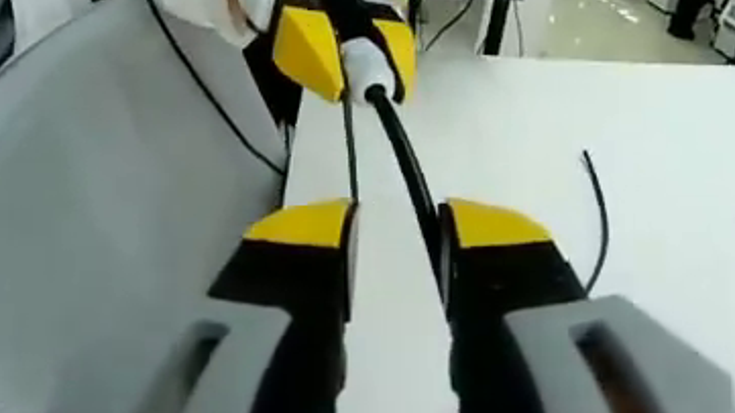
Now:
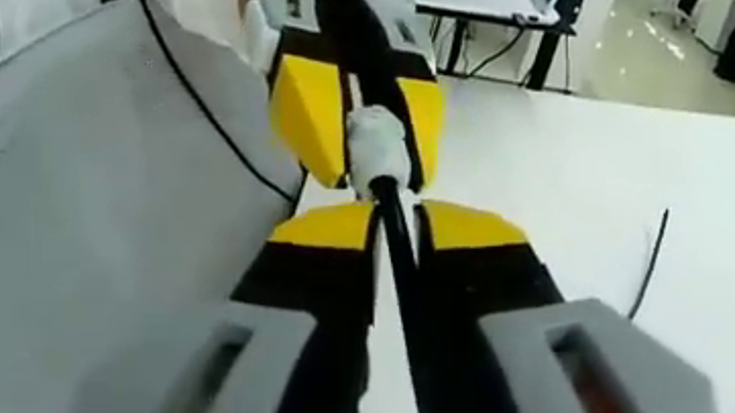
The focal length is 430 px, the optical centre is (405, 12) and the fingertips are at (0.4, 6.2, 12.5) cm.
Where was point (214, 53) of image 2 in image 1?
[199, 36]
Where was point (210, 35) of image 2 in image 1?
[195, 19]
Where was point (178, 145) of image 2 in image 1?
[176, 128]
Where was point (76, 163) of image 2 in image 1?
[92, 149]
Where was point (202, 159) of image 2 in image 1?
[199, 140]
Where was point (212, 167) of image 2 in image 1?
[208, 147]
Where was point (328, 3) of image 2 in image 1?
out of view
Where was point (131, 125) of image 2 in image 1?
[136, 108]
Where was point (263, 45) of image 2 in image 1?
[262, 5]
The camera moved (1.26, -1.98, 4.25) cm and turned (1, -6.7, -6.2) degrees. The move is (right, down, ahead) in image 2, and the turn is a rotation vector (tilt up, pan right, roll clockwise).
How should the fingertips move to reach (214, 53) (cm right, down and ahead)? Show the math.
Match in image 1: (199, 36)
Lens distortion: too large to triangulate
Depth by eye ≈ 32.8 cm
Right of the camera ≈ -15.6 cm
Down from the camera ≈ 3.4 cm
From the fingertips = (right, down, depth) - fingertips = (-15.6, 3.4, 32.8) - (0.4, 6.2, 12.5) = (-16.0, -2.8, 20.3) cm
Between the fingers? no
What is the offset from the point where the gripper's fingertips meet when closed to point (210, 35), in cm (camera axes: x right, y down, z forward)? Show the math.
Match in image 1: (195, 19)
Lens distortion: too large to triangulate
Depth by eye ≈ 27.2 cm
Right of the camera ≈ -13.3 cm
Down from the camera ≈ 1.6 cm
From the fingertips = (right, down, depth) - fingertips = (-13.3, 1.6, 27.2) - (0.4, 6.2, 12.5) = (-13.7, -4.6, 14.7) cm
Between the fingers? no
